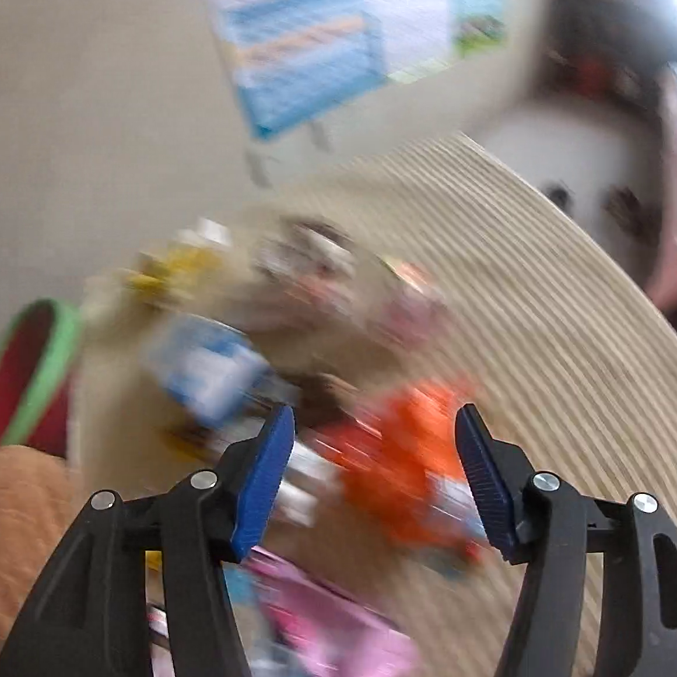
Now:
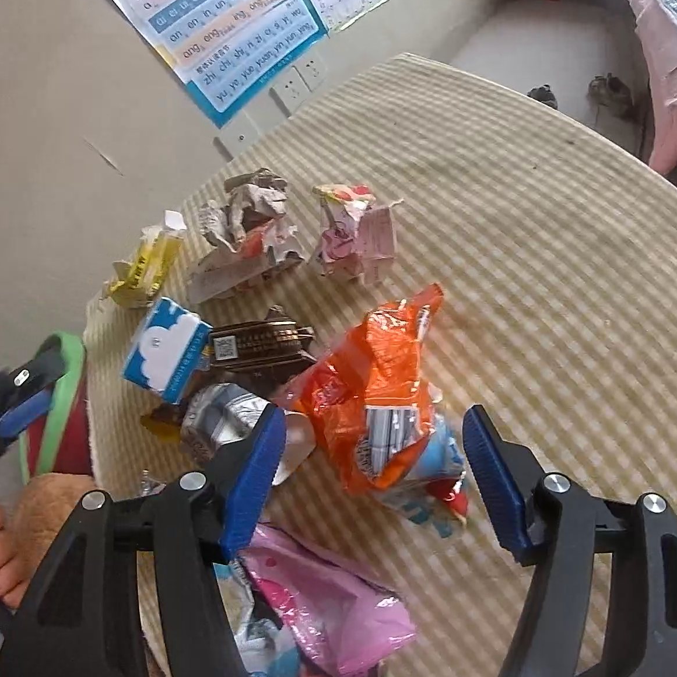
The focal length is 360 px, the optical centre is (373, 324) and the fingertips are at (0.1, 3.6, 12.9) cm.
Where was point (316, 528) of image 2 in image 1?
[332, 567]
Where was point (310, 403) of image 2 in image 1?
[346, 457]
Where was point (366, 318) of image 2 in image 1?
[405, 390]
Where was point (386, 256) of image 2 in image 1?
[425, 336]
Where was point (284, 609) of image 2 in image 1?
[295, 634]
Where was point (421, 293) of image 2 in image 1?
[452, 376]
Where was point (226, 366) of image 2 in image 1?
[263, 402]
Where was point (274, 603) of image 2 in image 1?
[286, 629]
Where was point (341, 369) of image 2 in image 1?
[380, 432]
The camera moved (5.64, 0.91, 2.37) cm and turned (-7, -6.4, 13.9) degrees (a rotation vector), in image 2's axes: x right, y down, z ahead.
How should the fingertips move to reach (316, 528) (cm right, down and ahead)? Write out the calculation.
Match in image 1: (332, 567)
Lens distortion: too large to triangulate
Depth by eye ≈ 17.3 cm
Right of the camera ≈ -3.1 cm
Down from the camera ≈ 11.2 cm
Offset = (right, down, depth) - fingertips = (-3.1, 11.2, 17.3) - (0.1, 3.6, 12.9) = (-3.2, 7.6, 4.4) cm
Would closing now pinch that exact spot? no
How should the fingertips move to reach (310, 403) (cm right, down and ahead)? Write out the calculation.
Match in image 1: (346, 457)
Lens distortion: small
Corrected for the turn = (346, 457) rotated by (7, 6.4, -13.9) degrees = (413, 407)
Disparity in x = 413 - 310 = 103 px
Pixels from centre = 413 - 373 = 40 px
Depth = (focal length * move right - pixels from centre * move ahead) / disparity = (360 * 5.64 - 40 * 2.37) / 103 = (2030.4 - 94.8) / 103 = 1935.6 / 103 = 18.8 cm
Right of the camera = (x - centre x) * depth / focal length = (310 - 373) * 18.8 / 360 = -3.3 cm
Down from the camera = (y - centre y) * depth / focal length = (403 - 324) * 18.8 / 360 = 4.1 cm
Offset = (right, down, depth) - fingertips = (-3.3, 4.1, 18.8) - (0.1, 3.6, 12.9) = (-3.4, 0.5, 5.9) cm
Would closing now pinch that exact spot? no
